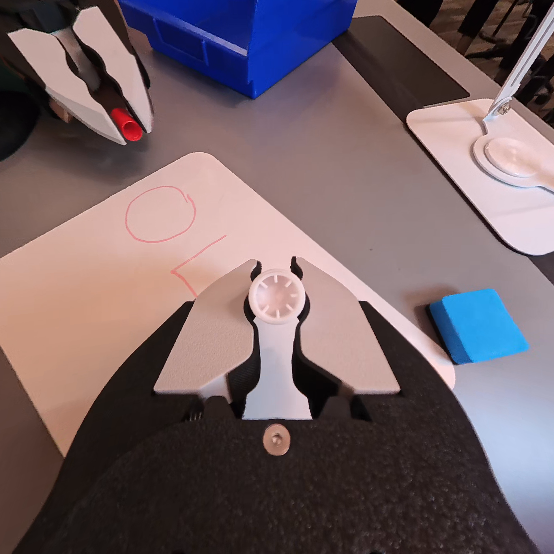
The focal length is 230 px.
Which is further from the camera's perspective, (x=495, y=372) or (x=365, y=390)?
(x=495, y=372)

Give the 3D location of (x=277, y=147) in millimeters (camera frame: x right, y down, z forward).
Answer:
(0, -150, 269)

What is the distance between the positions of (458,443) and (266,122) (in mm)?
330

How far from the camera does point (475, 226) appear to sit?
0.782 ft

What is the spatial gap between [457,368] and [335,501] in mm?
191

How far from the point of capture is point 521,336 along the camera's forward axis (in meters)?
0.173

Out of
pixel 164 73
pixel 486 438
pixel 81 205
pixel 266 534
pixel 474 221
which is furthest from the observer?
pixel 164 73

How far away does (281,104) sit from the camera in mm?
301

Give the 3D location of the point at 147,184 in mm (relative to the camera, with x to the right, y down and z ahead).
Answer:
(-130, -93, 234)

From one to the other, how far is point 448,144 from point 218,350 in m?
0.359

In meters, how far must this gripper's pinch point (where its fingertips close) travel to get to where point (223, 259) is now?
0.077

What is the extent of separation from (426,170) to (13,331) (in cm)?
41.0

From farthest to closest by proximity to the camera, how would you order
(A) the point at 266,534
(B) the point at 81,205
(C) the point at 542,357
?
(B) the point at 81,205, (C) the point at 542,357, (A) the point at 266,534

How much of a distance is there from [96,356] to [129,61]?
230 mm

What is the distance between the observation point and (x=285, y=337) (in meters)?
0.181

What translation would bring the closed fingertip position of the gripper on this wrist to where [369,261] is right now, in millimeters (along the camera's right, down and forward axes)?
(85, -6, 69)

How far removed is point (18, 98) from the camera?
25.2cm

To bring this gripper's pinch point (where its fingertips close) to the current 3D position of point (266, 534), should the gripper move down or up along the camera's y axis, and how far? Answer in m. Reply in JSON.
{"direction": "down", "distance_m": 0.050}

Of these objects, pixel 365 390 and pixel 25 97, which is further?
pixel 25 97

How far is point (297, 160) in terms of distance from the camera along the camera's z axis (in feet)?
0.857

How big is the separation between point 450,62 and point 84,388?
2.052 ft

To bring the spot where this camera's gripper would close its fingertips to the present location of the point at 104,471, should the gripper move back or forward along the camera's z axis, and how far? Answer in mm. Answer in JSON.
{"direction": "back", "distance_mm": 96}

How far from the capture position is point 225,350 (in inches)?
2.93

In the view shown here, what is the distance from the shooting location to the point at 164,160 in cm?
24.9

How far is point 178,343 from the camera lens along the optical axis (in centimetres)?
7.6

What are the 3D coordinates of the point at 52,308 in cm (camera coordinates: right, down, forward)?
(-17.2, 2.4, 17.8)

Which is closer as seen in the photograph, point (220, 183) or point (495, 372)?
point (495, 372)
